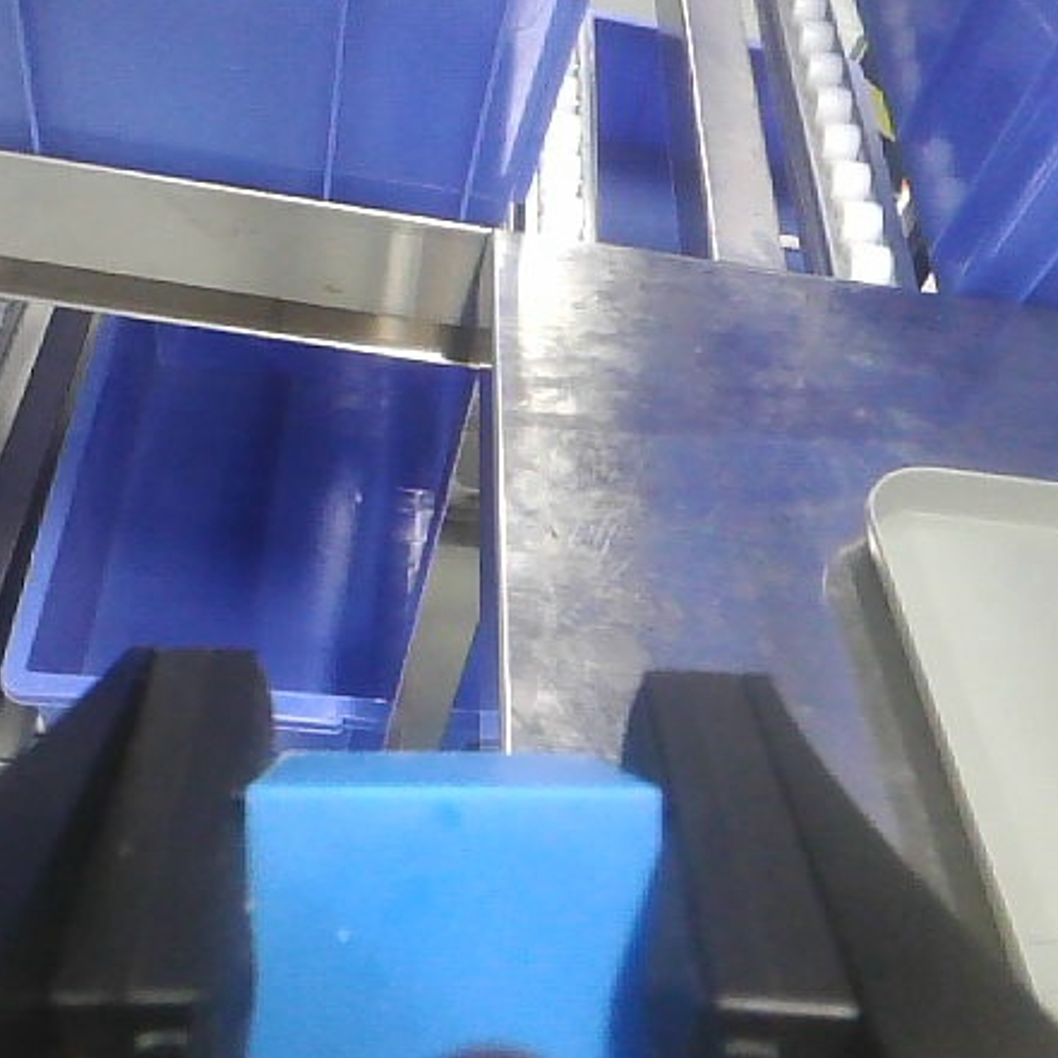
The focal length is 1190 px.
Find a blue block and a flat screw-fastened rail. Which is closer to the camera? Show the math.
Blue block: pixel (454, 932), depth ≈ 9.1 cm
Flat screw-fastened rail: pixel (85, 243), depth ≈ 58.4 cm
Comparison: 9.1 < 58.4
Closer: blue block
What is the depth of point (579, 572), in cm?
41.0
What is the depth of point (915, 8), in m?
0.667
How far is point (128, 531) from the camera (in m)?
1.047
